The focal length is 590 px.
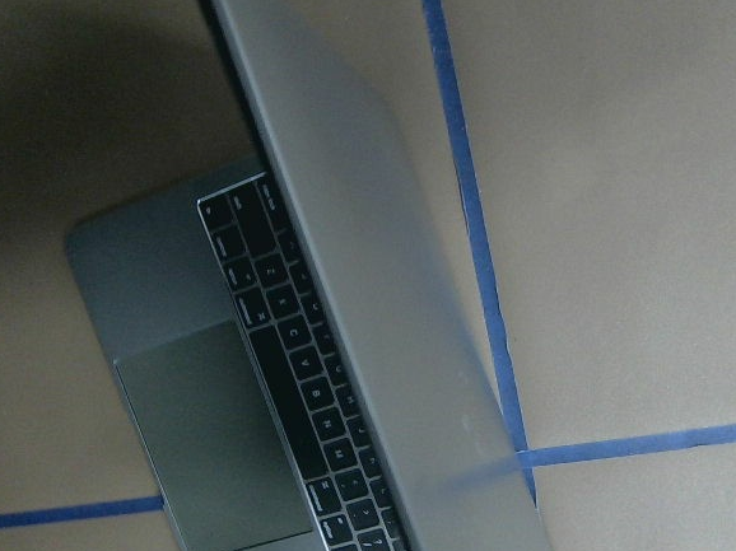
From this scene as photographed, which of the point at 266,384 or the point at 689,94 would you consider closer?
the point at 689,94

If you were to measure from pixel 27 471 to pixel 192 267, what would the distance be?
18.6 centimetres

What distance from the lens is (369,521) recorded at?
34.5cm

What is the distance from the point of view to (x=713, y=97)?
0.30 metres

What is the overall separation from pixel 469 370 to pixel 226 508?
18.9 cm

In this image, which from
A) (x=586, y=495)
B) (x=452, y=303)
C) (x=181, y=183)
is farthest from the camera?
(x=181, y=183)

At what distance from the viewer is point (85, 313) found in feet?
1.22

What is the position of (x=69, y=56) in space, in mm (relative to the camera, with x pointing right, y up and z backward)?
(-180, 132, -359)

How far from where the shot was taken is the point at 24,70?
365 mm

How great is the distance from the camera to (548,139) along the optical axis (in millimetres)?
314

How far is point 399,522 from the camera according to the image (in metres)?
0.13

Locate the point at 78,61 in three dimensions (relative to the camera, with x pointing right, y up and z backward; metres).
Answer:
(-0.174, 0.128, -0.358)

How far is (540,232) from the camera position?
31.8cm

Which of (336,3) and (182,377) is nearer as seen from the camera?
(336,3)

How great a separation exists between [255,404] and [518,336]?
0.16m

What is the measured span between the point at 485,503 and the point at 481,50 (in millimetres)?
229

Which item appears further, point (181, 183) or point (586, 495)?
point (181, 183)

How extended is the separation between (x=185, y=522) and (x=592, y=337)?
270mm

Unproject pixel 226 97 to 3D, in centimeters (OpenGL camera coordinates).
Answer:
(-8.2, 10.2, -34.3)

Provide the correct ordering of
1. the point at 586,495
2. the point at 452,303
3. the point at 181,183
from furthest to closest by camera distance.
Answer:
the point at 181,183, the point at 586,495, the point at 452,303

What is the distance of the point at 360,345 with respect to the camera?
0.439 feet

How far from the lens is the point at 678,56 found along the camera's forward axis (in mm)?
299

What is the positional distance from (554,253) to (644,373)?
0.08 metres
